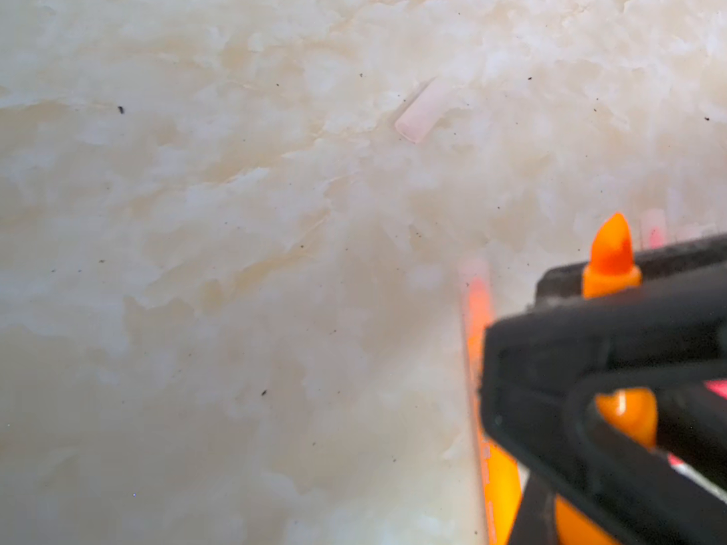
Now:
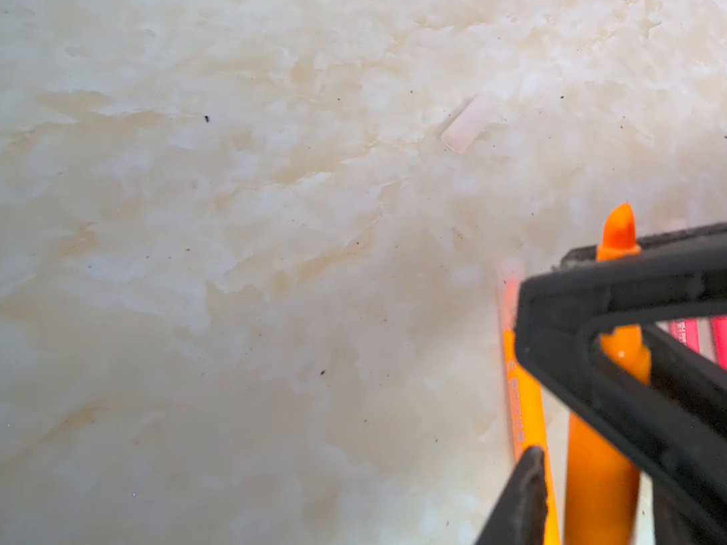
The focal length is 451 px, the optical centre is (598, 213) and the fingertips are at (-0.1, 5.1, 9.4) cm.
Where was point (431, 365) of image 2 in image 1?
[388, 378]
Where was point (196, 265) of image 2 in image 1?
[112, 278]
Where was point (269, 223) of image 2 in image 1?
[198, 227]
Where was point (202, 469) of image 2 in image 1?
[126, 509]
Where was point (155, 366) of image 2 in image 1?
[66, 395]
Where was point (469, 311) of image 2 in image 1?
[429, 316]
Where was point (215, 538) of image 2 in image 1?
out of view
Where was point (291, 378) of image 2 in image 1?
[227, 400]
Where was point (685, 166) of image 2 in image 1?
[663, 152]
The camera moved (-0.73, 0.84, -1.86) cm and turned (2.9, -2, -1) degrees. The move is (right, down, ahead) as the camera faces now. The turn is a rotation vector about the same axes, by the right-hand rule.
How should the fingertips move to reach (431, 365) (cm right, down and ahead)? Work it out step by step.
Same point in image 1: (388, 378)
Lens distortion: small
Without the rotation = (388, 378) rotated by (-2.9, 2, 1) degrees = (400, 398)
Parallax in y = 398 - 365 = 33 px
Pixels from centre = 398 - 213 = 185 px
Depth = (focal length * move down - pixels from centre * move ahead) / parallax = (451 * 0.84 - 185 * (-1.86)) / 33 = (378.84 - (-344.1)) / 33 = 722.94 / 33 = 21.9 cm
Right of the camera ~ -8.1 cm
Down from the camera ~ 6.9 cm
From the fingertips = (right, down, depth) - fingertips = (-8.1, 6.9, 21.9) - (-0.1, 5.1, 9.4) = (-8.0, 1.8, 12.5) cm
Between the fingers? no
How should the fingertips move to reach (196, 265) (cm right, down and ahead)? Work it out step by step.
Same point in image 1: (112, 278)
Lens distortion: small
Without the rotation = (112, 278) rotated by (-2.9, 2, 1) degrees = (140, 291)
Parallax in x = 140 - 196 = -56 px
Pixels from centre = 140 - 598 = -458 px
Depth = (focal length * move right - pixels from centre * move ahead) / parallax = (451 * (-0.73) - (-458) * (-1.86)) / (-56) = (-329.23 - 851.88) / (-56) = -1181.11 / (-56) = 21.1 cm
Right of the camera = (x - centre x) * depth / focal length = (196 - 598) * 21.1 / 451 = -18.8 cm
Down from the camera = (y - centre y) * depth / focal length = (265 - 213) * 21.1 / 451 = 2.4 cm
From the fingertips = (right, down, depth) - fingertips = (-18.8, 2.4, 21.1) - (-0.1, 5.1, 9.4) = (-18.7, -2.7, 11.7) cm
Between the fingers? no
